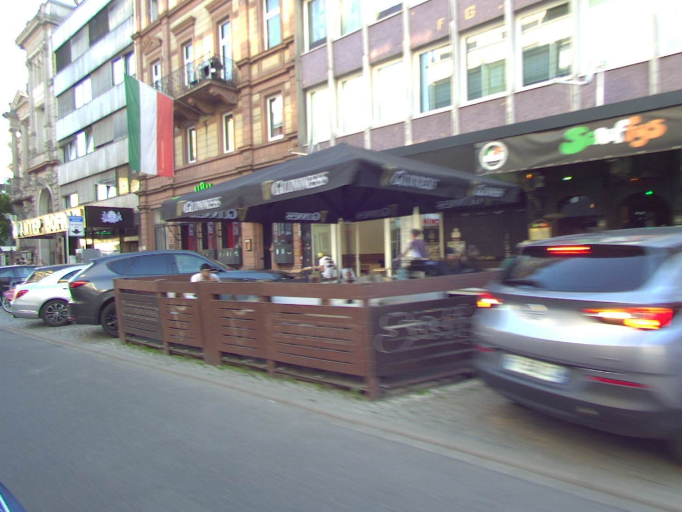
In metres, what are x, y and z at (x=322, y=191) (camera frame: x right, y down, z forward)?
(-0.19, -0.65, 4.89)

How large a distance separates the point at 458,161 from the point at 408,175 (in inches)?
238

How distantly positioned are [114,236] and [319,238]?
1647 cm

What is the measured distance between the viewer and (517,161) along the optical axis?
851cm

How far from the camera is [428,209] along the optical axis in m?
8.64

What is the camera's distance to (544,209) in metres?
10.6

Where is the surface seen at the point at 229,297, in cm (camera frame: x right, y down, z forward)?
(-152, 56, 652)

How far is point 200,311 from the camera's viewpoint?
27.0ft

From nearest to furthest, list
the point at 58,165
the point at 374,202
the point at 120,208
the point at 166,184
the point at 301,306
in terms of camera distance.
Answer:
the point at 301,306
the point at 374,202
the point at 166,184
the point at 120,208
the point at 58,165

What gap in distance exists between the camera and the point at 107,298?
30.8 feet

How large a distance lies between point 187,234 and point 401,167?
61.4 feet

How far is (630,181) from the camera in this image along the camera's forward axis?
30.9 feet

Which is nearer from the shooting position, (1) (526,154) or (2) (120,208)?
(1) (526,154)

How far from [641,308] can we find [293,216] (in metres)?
7.12

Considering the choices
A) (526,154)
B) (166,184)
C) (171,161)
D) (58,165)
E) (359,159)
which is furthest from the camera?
(58,165)

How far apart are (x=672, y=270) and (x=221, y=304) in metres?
5.09

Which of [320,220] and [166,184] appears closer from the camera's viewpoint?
[320,220]

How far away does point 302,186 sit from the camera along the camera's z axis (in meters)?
5.06

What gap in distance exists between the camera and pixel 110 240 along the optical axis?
32.0m

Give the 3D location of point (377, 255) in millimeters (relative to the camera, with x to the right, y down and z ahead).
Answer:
(1443, -37, 18344)

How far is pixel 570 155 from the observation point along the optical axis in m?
7.86

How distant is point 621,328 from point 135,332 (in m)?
7.68

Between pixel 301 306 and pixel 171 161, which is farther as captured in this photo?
pixel 171 161
